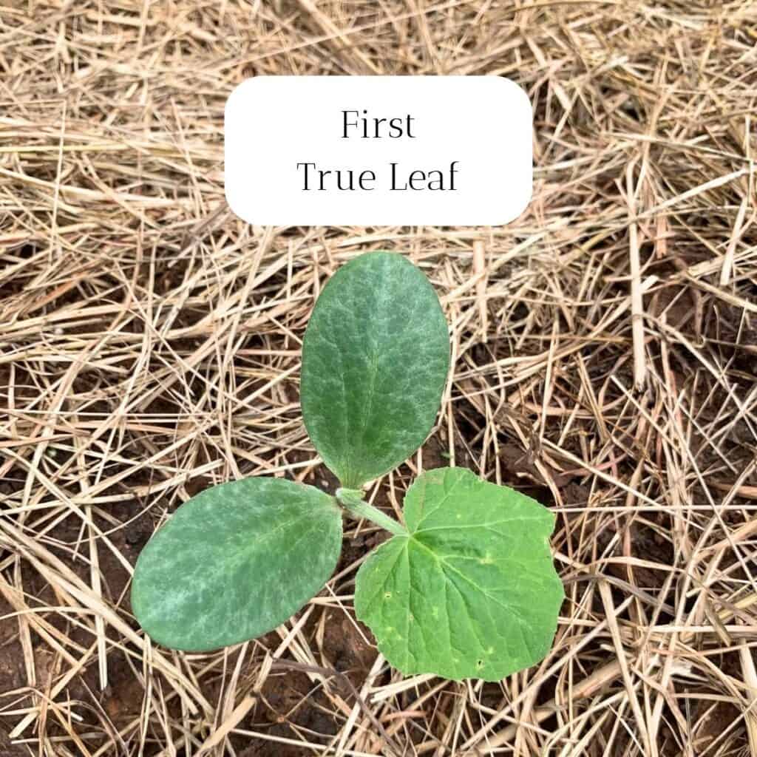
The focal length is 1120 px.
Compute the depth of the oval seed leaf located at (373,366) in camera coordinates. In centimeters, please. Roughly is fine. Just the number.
26
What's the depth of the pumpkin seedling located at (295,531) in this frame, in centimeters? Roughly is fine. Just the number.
26
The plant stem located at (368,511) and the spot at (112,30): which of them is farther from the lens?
spot at (112,30)
